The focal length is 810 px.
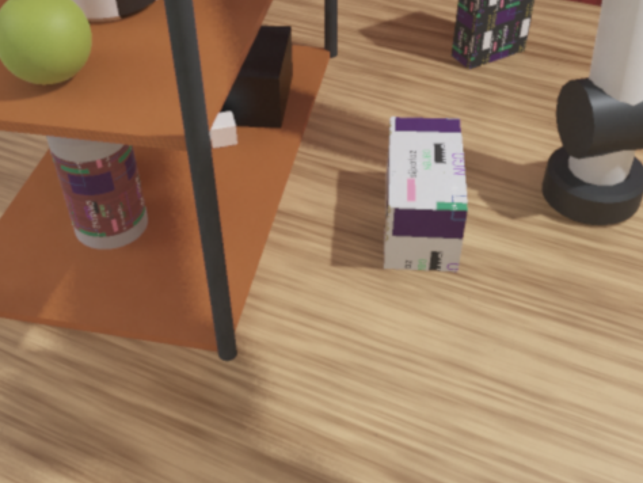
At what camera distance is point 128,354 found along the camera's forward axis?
25.26 inches

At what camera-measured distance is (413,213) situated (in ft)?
2.17

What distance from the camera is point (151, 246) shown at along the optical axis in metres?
0.72

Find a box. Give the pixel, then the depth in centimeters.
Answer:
(425,194), 66.9 centimeters

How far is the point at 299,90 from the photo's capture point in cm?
89.7

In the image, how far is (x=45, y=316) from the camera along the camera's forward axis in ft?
2.16

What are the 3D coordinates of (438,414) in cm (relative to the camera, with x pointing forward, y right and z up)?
(60.1, 8.7, -12.8)

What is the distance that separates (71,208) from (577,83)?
0.45 meters

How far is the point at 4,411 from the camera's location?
0.60 metres

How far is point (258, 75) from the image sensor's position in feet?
2.64

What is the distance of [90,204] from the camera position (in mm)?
680

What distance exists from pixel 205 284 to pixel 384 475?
0.743 feet

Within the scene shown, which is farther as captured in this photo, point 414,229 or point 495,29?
point 495,29

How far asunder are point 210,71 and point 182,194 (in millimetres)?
235

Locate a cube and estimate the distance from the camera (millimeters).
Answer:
(223,130), 810 millimeters

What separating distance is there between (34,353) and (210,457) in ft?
0.59

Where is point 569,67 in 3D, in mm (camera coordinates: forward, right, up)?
(939, 282, 199)
